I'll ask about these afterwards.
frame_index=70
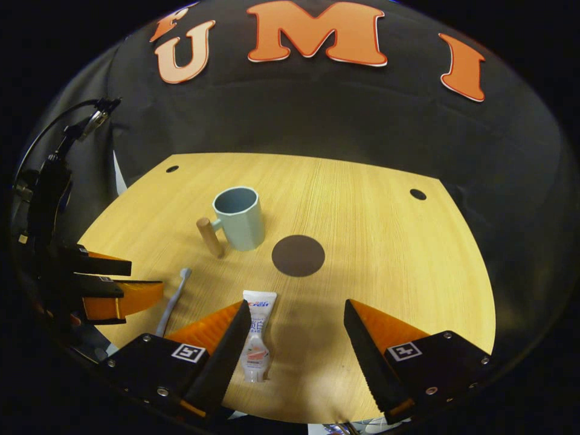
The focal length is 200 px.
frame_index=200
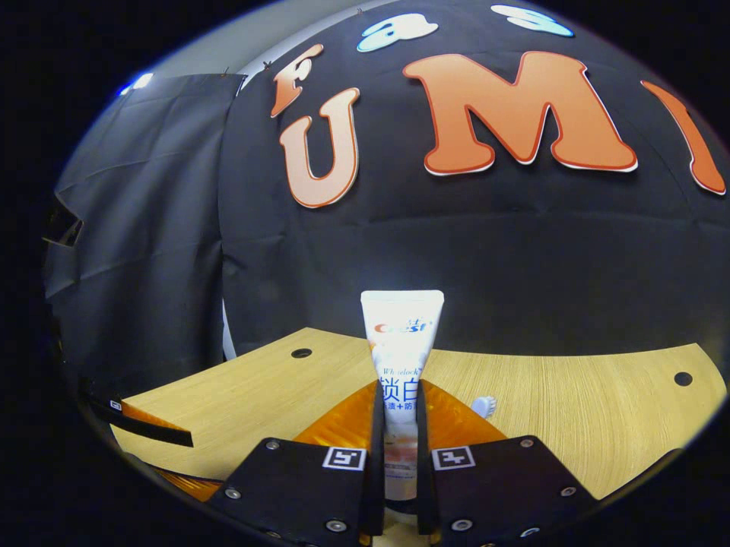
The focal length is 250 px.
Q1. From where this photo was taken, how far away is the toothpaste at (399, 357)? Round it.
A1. 12 cm

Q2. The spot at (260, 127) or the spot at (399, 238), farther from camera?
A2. The spot at (260, 127)

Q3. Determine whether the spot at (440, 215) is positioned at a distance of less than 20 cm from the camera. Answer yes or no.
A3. No

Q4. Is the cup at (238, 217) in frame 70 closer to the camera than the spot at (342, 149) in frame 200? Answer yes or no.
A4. Yes

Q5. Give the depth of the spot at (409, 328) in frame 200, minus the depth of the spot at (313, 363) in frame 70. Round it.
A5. -6 cm

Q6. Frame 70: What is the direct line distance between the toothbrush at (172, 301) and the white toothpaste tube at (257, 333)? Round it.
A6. 15 cm

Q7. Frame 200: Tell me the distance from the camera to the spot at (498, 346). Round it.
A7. 41 cm

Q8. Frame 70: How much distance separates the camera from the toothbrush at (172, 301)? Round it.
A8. 24 cm

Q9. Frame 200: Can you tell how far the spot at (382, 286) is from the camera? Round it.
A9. 51 cm

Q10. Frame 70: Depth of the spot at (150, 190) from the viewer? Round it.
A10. 49 cm

